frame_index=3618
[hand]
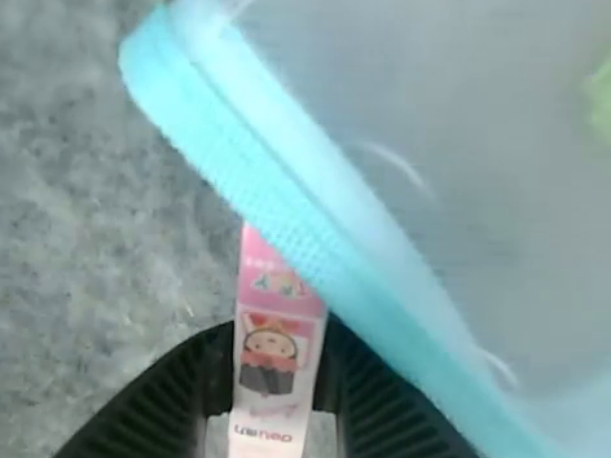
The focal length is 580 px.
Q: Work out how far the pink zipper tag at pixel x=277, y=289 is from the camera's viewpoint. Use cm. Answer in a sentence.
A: It's roughly 10.9 centimetres from the lens.
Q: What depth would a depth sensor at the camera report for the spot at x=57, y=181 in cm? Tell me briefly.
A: About 11.9 centimetres from the camera.
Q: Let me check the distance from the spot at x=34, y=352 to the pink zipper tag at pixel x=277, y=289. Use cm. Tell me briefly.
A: Roughly 6.4 centimetres in a straight line.
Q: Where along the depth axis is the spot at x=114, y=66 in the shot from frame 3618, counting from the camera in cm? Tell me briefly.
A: Somewhere near 11.2 centimetres.
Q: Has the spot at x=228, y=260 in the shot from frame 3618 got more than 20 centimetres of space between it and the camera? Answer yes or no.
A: no
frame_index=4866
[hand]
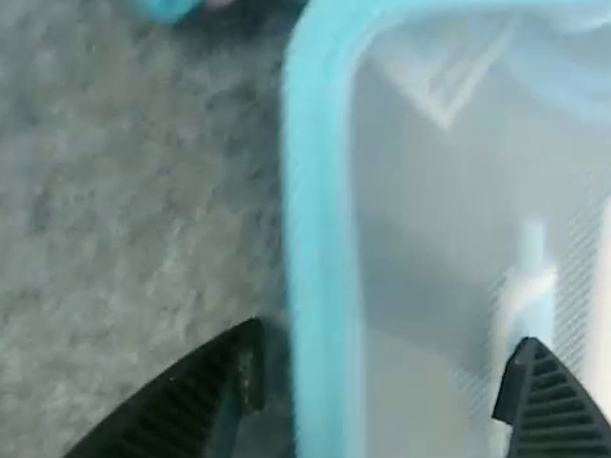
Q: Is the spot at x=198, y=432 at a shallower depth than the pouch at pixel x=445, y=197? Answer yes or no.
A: yes
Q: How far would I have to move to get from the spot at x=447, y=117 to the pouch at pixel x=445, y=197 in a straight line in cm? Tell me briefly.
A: Close to 1.7 centimetres.
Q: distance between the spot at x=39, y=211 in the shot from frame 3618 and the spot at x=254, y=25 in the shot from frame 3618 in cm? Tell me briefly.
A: Close to 5.8 centimetres.
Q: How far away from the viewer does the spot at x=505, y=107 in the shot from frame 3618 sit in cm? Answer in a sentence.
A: Its depth is about 11.2 centimetres.
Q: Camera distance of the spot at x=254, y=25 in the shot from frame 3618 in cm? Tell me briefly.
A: 10.8 centimetres.
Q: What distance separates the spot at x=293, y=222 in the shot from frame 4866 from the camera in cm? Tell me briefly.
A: 11.9 centimetres.
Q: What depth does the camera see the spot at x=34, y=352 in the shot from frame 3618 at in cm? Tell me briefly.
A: 13.3 centimetres from the camera.
